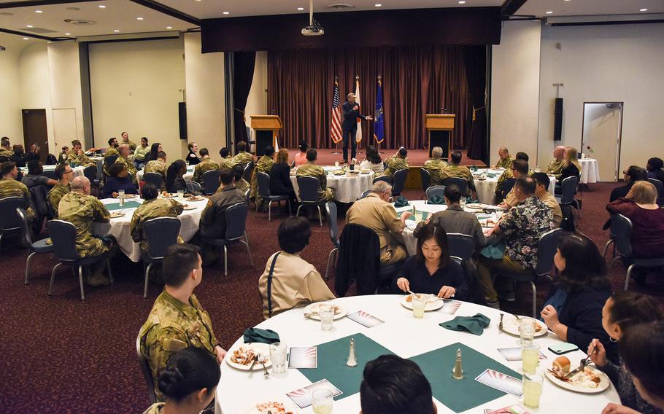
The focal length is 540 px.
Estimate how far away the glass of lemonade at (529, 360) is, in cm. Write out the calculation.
Opposite edges: (530, 343), (531, 374)
True size ≈ 13.4 cm
Apparent size = √((531 - 530)² + (374 - 343)²) = 31 px
Distance = focal length × true size / apparent size = 540 × 13.4 / 31 = 233.4 cm
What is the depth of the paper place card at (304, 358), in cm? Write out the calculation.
Opposite edges: (288, 358), (317, 358)
True size ≈ 13.6 cm
Apparent size = 317 - 288 = 29 px
Distance = focal length × true size / apparent size = 540 × 13.6 / 29 = 253.2 cm
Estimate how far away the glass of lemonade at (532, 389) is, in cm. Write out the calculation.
Opposite edges: (532, 375), (531, 408)
True size ≈ 12.9 cm
Apparent size = √((532 - 531)² + (408 - 375)²) = 33 px
Distance = focal length × true size / apparent size = 540 × 12.9 / 33 = 211.1 cm
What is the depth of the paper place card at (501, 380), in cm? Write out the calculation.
Opposite edges: (477, 376), (522, 393)
True size ≈ 20.8 cm
Apparent size = √((522 - 477)² + (393 - 376)²) = 48 px
Distance = focal length × true size / apparent size = 540 × 20.8 / 48 = 234.0 cm
